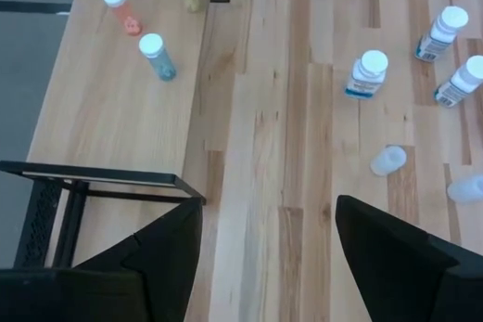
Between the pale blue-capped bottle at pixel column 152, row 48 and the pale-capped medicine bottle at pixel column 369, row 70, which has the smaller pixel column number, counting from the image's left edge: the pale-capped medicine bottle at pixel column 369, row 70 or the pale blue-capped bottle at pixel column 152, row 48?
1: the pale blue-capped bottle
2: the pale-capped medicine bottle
1
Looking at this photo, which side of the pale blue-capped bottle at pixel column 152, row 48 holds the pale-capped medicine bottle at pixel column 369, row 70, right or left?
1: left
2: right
2
